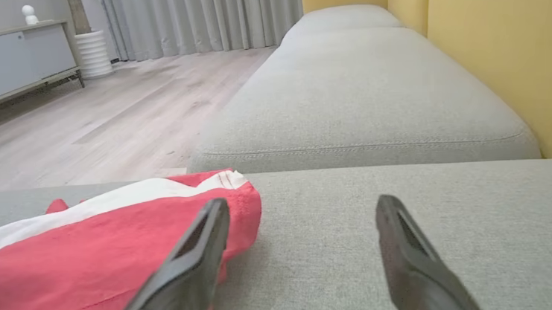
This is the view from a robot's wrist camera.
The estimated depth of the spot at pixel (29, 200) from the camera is 43.7cm.
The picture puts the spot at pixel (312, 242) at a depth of 27.4cm.
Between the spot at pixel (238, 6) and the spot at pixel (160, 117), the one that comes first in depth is the spot at pixel (160, 117).
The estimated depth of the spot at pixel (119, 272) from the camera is 19.4cm.
